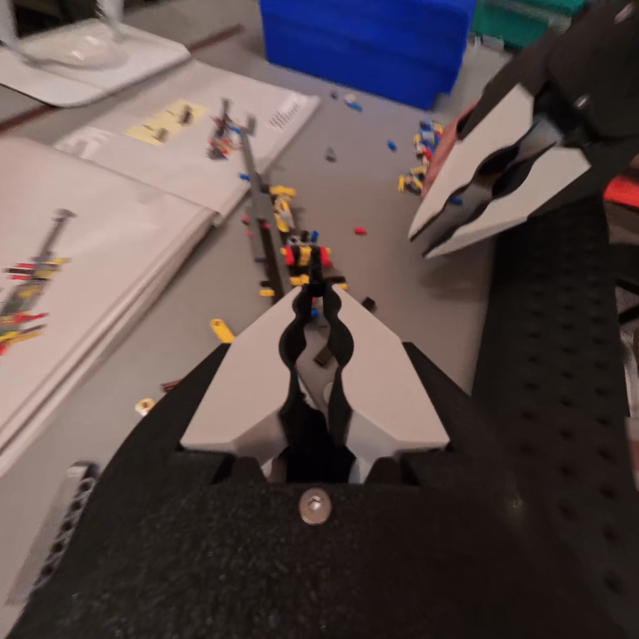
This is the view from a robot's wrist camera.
(1) farther from camera: the surface at (449, 260) than the surface at (219, 68)? Format: JSON
Solution: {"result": false}
(2) For the surface at (392, 270) and the surface at (157, 120), whose distance to the camera is larger? Format: JSON
Solution: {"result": "surface at (157, 120)"}
(3) Measure how far the surface at (453, 455) and the surface at (392, 270) are from each other. Give it in inches. Roughly is fine. Format: JSON
Solution: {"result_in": 8}
(4) Work out how far the surface at (219, 68) is from the surface at (473, 232). Give it in inches. Roughly is fine. Format: JSON
Solution: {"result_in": 18}
(5) Verify: the surface at (31, 155) has smaller depth from the camera than the surface at (453, 455). Format: JSON
Solution: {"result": false}
(6) Quick one: depth of the surface at (473, 232) (inches)? Roughly is fine. Format: JSON
Solution: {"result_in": 7}
(7) What distance separates the surface at (157, 120) from the surface at (31, 155) (inches)? Roughly is fine. Format: JSON
Solution: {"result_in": 5}
